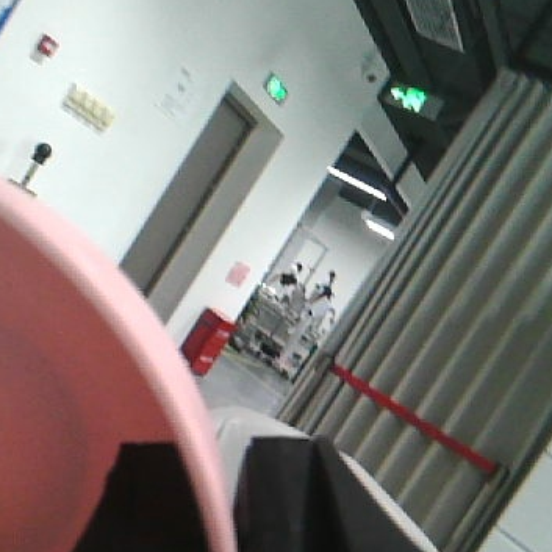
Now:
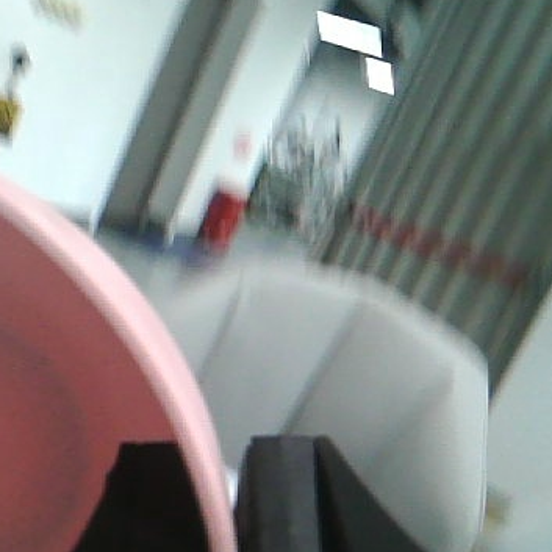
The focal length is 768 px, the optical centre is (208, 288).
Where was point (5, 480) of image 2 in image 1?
out of view
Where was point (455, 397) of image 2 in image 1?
out of view
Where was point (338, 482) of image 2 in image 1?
on the gripper
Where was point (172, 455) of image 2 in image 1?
on the gripper
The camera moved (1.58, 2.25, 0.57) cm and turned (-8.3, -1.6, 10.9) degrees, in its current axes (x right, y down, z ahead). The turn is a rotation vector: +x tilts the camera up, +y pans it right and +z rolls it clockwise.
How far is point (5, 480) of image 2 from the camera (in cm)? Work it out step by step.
Same point in image 1: out of view, so can't triangulate
Estimated depth ≈ 15.2 cm
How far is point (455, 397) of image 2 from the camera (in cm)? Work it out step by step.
Same point in image 1: out of view, so can't triangulate
Estimated depth ≈ 87.5 cm
